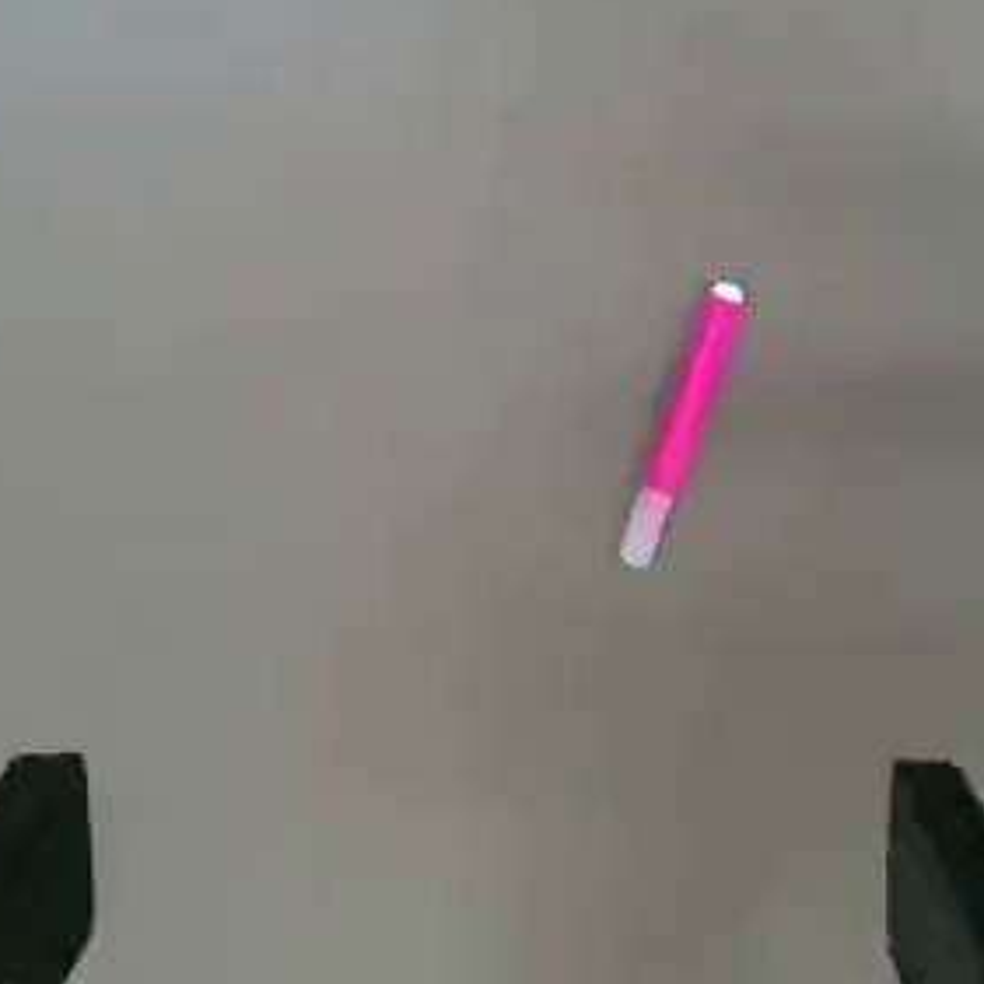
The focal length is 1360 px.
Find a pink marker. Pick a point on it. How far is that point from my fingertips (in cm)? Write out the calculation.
Where the fingertips would meet: at (498, 779), depth ≈ 15.6 cm
Pink marker: at (723, 302), depth ≈ 58.8 cm
Forward = object depth - fingertip depth = 58.8 - 15.6 = 43.2 cm
Right of the fingertips ≈ 7.4 cm
Down from the fingertips ≈ -6.6 cm
Straight-line distance = √(forward² + right² + down²) = √(43.2² + 7.4² + (-6.6)²) = 44.3 cm
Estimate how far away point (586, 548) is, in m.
0.62
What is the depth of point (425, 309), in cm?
59.5
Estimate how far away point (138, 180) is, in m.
0.58
